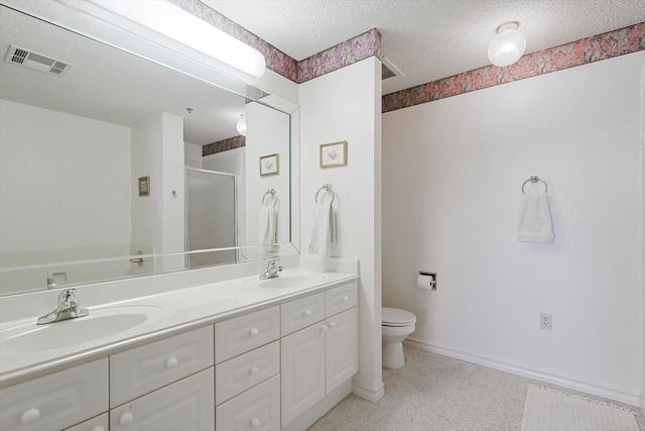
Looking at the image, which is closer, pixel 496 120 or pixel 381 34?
pixel 381 34

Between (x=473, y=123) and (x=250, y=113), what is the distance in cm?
180

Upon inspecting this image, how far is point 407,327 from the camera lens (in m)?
2.31

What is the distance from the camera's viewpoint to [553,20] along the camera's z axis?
6.13 feet

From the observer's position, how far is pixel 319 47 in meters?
2.15

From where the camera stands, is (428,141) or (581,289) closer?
(581,289)

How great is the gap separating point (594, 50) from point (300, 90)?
2031 mm

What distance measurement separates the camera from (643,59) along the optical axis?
6.17 feet

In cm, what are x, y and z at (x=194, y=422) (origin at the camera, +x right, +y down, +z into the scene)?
(-47, 76, 111)

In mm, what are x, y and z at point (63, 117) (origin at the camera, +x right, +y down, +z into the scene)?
(-1107, -419, 1290)

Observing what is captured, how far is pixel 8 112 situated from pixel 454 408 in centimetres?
268

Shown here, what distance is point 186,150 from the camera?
1.73m

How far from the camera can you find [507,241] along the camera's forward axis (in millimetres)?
2357

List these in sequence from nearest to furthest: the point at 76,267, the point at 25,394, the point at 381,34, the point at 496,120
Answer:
the point at 25,394
the point at 76,267
the point at 381,34
the point at 496,120

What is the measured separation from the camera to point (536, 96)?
2.23m

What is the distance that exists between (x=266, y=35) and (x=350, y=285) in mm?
1736

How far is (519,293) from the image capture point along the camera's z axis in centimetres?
230

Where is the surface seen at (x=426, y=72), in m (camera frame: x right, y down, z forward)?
(0.88, -1.21, 2.54)

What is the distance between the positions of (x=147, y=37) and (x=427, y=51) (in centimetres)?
184

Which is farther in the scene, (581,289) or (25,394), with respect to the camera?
(581,289)

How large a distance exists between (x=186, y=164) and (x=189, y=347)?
104cm

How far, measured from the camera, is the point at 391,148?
9.69ft

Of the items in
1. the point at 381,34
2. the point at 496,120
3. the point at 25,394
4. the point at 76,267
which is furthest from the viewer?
the point at 496,120
